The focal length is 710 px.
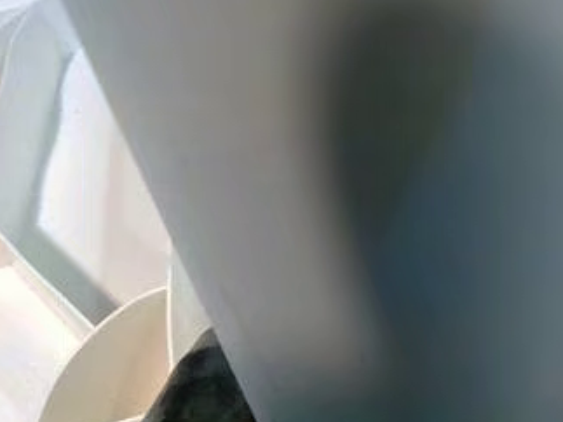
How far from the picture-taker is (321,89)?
4.9cm

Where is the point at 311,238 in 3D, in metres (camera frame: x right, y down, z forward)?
(0.002, 0.002, 0.051)

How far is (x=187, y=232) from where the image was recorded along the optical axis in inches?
2.23

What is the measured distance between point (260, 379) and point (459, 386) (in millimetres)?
16

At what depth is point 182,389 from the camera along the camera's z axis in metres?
0.070

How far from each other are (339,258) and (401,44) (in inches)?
0.62

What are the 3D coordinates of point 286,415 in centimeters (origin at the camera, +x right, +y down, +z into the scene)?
(0.1, 1.7, 6.0)

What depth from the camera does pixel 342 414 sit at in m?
0.056

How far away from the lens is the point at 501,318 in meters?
0.052

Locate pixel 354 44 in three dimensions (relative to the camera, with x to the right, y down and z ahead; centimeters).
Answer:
(0.5, -1.1, 4.8)

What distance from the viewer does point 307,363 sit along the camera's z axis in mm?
55

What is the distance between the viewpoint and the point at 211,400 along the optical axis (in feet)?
0.221

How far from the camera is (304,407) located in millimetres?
58

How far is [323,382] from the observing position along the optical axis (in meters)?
0.055
